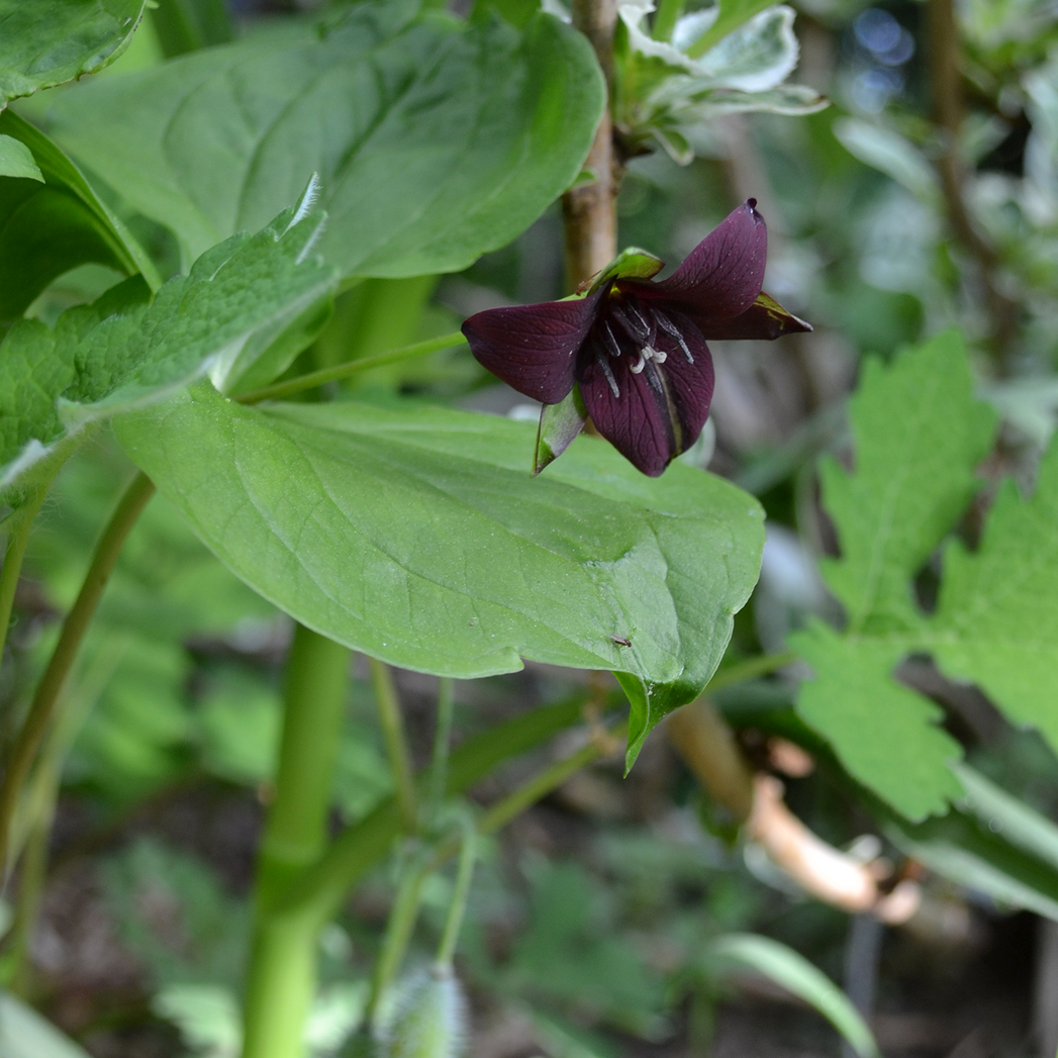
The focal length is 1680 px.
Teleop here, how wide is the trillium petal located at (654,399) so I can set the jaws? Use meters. 0.019 m
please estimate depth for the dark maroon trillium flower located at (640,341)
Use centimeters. 25.9 cm
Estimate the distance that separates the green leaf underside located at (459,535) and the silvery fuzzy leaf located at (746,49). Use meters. 0.115 m
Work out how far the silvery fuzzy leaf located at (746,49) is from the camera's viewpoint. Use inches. 11.6 in
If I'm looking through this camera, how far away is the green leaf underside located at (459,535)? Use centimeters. 24.2 cm
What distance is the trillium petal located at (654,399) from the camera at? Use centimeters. 25.8 cm
